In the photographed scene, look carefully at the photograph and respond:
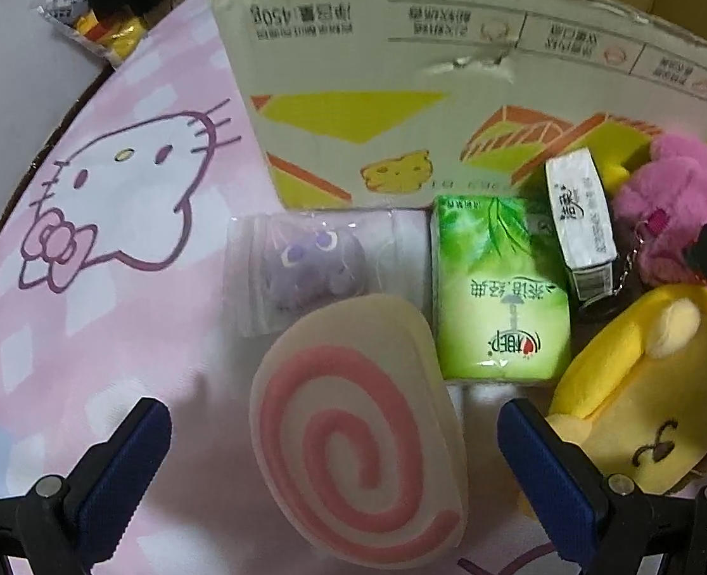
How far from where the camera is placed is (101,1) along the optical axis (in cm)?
57.1

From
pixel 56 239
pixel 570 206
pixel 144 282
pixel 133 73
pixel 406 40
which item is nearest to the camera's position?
pixel 406 40

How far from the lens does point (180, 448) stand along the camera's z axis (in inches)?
5.43

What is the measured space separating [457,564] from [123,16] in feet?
3.557

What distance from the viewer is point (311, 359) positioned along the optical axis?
3.62 inches

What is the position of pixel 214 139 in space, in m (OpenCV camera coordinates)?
(-0.077, -0.083, 0.198)

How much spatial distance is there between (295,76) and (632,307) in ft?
0.437

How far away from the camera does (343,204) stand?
0.163 meters

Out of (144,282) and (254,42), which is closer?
(254,42)

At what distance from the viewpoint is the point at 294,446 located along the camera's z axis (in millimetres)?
93

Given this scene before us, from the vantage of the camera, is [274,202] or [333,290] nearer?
[333,290]

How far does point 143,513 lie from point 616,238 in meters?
0.211

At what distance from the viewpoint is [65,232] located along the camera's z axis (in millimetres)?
193

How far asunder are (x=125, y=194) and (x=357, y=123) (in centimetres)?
15.4

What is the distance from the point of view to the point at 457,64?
3.63 inches

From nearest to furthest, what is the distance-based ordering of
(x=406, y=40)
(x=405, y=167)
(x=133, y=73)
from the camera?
(x=406, y=40), (x=405, y=167), (x=133, y=73)

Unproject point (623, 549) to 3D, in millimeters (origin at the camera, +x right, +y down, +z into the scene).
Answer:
(48, 45, 44)

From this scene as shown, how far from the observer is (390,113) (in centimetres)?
11.3

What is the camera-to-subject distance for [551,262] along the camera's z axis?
134 millimetres

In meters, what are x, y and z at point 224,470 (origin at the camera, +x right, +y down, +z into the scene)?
(-0.050, 0.072, 0.135)

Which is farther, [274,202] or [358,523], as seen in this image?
[274,202]

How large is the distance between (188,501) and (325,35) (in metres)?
0.167

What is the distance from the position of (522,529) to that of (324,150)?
6.35 inches
